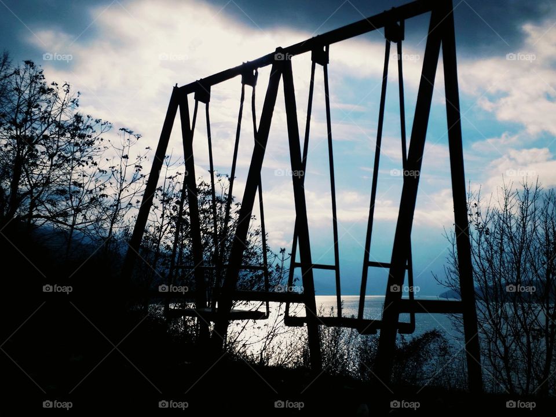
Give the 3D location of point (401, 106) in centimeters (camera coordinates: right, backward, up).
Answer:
(93, -324, 78)

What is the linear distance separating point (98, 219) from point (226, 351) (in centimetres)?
656

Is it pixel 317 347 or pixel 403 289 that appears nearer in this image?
pixel 403 289

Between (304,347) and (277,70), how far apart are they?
4.51 metres

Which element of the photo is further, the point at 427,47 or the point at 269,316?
the point at 269,316

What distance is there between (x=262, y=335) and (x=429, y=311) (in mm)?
2692

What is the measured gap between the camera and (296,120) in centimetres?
404

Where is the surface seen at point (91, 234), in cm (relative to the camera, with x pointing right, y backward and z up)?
(-409, -936, -56)

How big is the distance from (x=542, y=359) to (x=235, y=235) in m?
8.96

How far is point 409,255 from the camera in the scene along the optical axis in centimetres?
317

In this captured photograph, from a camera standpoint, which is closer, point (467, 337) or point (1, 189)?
point (467, 337)

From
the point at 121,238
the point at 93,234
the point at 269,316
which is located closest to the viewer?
the point at 269,316

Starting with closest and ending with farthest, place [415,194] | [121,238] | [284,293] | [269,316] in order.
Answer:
[415,194], [284,293], [269,316], [121,238]

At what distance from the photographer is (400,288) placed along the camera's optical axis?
2.70 m

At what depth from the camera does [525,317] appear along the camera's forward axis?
8.27 m

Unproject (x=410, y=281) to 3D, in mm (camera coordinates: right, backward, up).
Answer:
(955, -3082, -529)

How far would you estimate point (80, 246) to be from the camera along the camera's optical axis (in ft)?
27.6

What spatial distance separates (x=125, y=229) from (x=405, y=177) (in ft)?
21.4

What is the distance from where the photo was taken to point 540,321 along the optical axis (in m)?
8.26

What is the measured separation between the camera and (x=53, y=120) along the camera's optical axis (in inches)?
390

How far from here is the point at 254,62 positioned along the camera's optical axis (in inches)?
171

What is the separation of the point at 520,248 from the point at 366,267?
6.27m

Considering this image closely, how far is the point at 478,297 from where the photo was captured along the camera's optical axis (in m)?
6.85
